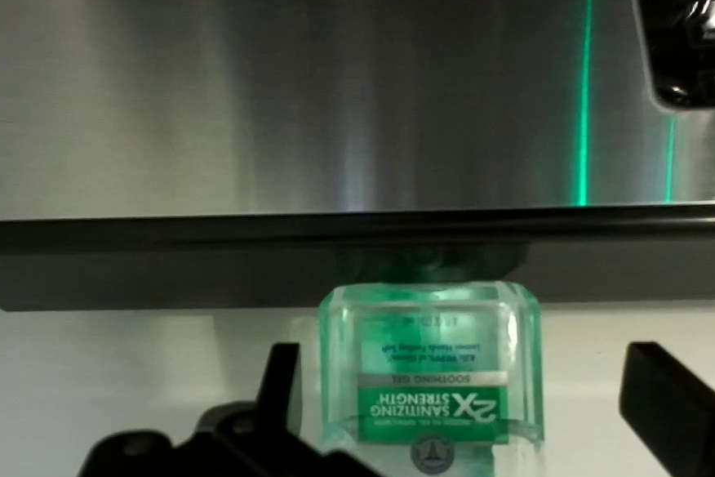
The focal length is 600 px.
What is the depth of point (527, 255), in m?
0.188
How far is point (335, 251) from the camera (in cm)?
18.4
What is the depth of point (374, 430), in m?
0.182
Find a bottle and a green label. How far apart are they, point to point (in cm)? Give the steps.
Bottle: pixel (431, 348), depth ≈ 18.6 cm
Green label: pixel (449, 405), depth ≈ 18.1 cm
Difference across the image ≈ 1.7 cm
Depth difference = 18.6 - 18.1 = 0.5 cm
Total distance = √(difference across the image² + depth difference²) = √(1.7² + 0.5²) = 1.8 cm
